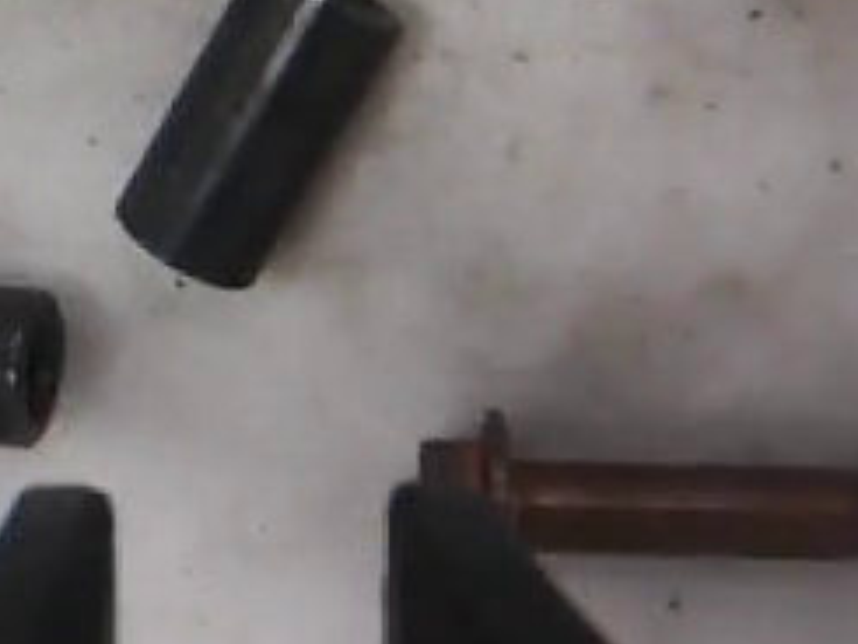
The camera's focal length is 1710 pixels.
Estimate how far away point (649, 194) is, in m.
0.184
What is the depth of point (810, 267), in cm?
18.2
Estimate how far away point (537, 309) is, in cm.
18.8
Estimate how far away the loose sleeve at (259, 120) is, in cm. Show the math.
Physical span ≈ 1.7 cm
Endpoints: (187, 79), (327, 159)
Span in pixels = √((327 − 187)² + (159 − 79)²) = 161 px
Depth = focal length × physical span / span in pixels = 1710 × 1.7 / 161 = 18.1 cm
